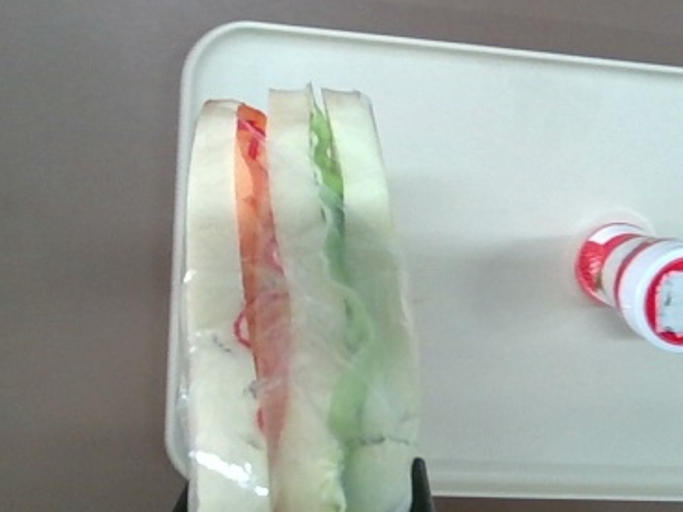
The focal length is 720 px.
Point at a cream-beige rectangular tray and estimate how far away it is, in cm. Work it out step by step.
Position in the image: (518, 151)
Opposite edges: (467, 494), (515, 50)
Apparent size = sqrt((515 - 467)^2 + (494 - 50)^2) = 447 px
True size ≈ 27.0 cm
Depth = focal length * true size / apparent size = 720 * 27.0 / 447 = 43.5 cm
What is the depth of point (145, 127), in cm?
39.3
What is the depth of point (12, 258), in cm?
39.7
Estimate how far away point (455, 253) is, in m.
0.423
